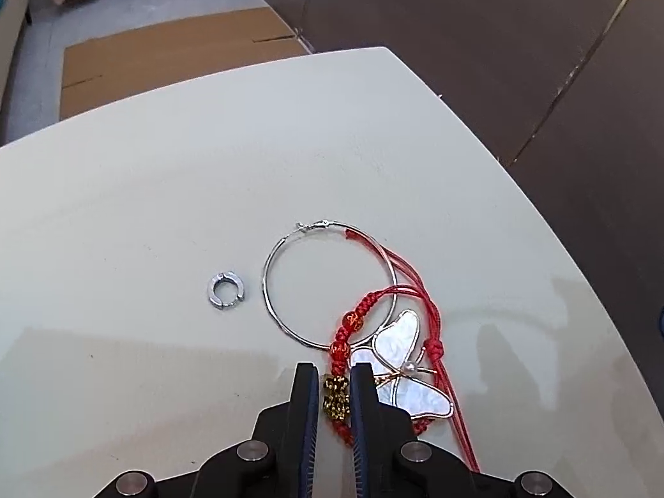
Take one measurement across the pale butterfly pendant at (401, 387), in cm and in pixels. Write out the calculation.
Real size: about 3.3 cm
Opposite edges: (380, 331), (414, 419)
Size in pixels = sqrt((414 - 380)^2 + (419 - 331)^2) = 94 px
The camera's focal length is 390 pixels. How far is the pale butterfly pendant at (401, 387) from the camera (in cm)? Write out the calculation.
Distance from the camera = focal length * real size / size in pixels = 390 * 3.3 / 94 = 13.7 cm
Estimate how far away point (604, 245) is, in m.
0.46
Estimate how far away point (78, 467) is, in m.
0.10
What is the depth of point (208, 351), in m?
0.13
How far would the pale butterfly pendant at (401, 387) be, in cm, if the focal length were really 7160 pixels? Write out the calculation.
Distance from the camera = focal length * real size / size in pixels = 7160 * 3.3 / 94 = 251.4 cm
